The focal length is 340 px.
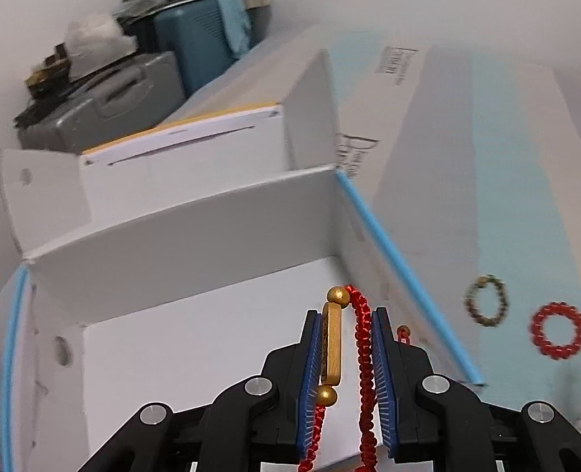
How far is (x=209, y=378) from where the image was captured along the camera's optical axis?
0.302 metres

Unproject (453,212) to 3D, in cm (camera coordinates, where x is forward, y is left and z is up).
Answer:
(43.1, -22.2, 3.3)

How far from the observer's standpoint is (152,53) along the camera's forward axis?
2.818 ft

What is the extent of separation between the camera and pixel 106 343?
13.24 inches

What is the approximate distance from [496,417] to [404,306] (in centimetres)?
17.9

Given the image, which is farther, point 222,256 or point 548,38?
point 548,38

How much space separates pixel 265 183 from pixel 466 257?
9.85 inches

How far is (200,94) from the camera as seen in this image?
2.853 ft

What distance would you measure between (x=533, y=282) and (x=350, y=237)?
23.0cm

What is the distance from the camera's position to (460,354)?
177mm

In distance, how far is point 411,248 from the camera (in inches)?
15.34

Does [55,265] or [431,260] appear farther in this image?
[431,260]

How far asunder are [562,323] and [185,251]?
0.408 metres

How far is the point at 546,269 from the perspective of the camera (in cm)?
33.6

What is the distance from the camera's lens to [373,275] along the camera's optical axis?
0.944 ft

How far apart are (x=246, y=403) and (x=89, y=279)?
0.313 meters

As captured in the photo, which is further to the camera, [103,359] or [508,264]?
[508,264]

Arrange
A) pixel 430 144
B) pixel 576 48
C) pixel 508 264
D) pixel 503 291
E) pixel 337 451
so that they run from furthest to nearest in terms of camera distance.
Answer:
pixel 576 48, pixel 430 144, pixel 508 264, pixel 503 291, pixel 337 451

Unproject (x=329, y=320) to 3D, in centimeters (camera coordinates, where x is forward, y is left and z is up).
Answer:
(11.4, -1.3, -2.9)

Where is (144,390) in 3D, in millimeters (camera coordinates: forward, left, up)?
(297, 150, -150)

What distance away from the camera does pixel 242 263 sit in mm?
362

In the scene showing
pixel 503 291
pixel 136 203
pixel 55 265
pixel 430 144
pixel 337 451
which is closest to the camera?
pixel 337 451

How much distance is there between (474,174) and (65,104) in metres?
0.866
